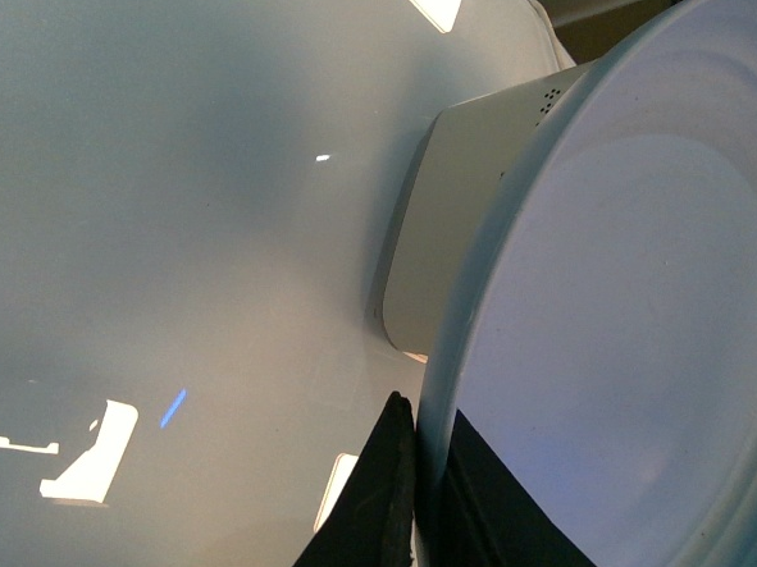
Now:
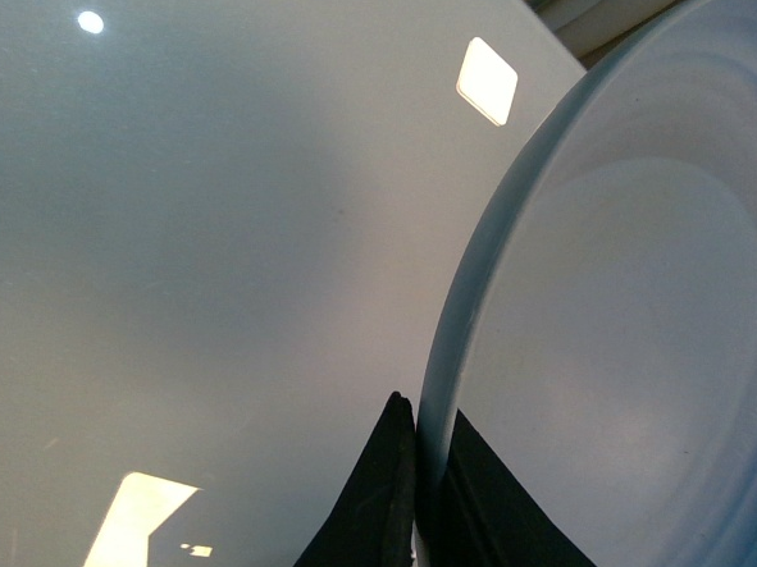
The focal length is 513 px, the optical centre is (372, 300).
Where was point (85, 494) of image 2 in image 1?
out of view
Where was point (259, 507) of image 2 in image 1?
out of view
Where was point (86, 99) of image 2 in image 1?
out of view
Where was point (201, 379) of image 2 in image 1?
out of view
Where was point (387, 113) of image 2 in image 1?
out of view
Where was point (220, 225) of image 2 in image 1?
out of view
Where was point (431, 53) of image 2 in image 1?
out of view
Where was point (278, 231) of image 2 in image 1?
out of view
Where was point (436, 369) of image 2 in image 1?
on the gripper
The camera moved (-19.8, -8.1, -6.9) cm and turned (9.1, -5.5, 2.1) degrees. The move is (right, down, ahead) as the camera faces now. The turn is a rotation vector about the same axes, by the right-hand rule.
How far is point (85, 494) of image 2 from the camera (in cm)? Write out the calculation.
In image 1: out of view, so can't triangulate
Depth by eye ≈ 26.2 cm
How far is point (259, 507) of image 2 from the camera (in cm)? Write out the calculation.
In image 1: out of view, so can't triangulate
Depth by eye ≈ 30.8 cm
